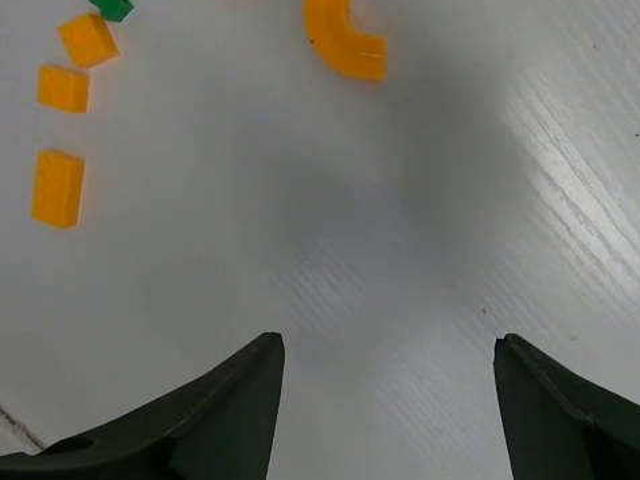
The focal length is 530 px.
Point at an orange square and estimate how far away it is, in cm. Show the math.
Pixel: (62, 89)
Endpoints: (58, 108), (67, 70)
Size in pixels = √((67 − 58)² + (108 − 70)²) = 39 px
True size ≈ 1.6 cm
Depth = focal length × true size / size in pixels = 530 × 1.6 / 39 = 21.7 cm
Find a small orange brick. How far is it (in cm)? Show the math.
Pixel: (86, 38)
Endpoints: (68, 50), (108, 31)
Size in pixels = √((108 − 68)² + (50 − 31)²) = 44 px
True size ≈ 1.8 cm
Depth = focal length × true size / size in pixels = 530 × 1.8 / 44 = 21.7 cm
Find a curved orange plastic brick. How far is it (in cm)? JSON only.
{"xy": [355, 54], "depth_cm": 20.3}
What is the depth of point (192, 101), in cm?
22.2
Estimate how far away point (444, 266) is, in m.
0.230
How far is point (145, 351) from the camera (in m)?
0.260
